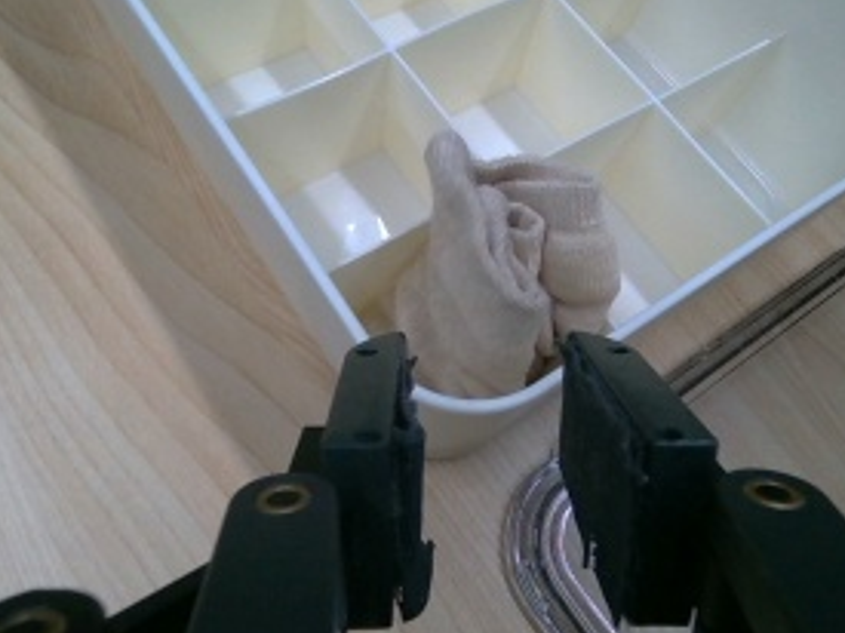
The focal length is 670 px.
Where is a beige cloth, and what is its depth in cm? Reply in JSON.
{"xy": [508, 284], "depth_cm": 15.4}
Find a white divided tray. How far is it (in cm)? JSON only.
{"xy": [729, 87], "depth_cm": 23.8}
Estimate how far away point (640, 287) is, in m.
0.237
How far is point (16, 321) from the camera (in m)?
0.212
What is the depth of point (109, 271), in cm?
22.1
